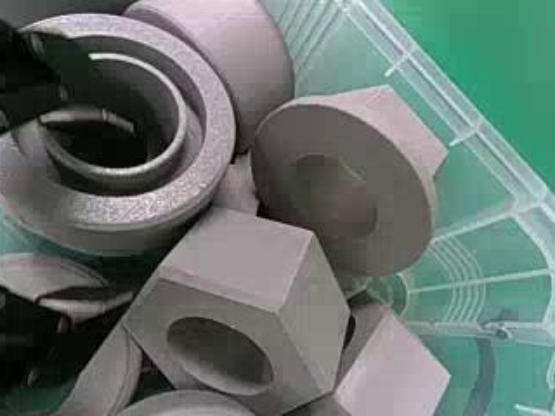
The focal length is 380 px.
What's the camera depth reading for pixel (x=97, y=359) (centimetres)? Roughly is fine. Leave out the unit.
17

Work out how far pixel (x=174, y=30) is from the camera's viewpoint. In centimetres, please. Roughly is fine. Leave out the unit.
18

Tell me if pixel (x=496, y=366) is nearer to the camera than 10cm. (yes/no)
No.

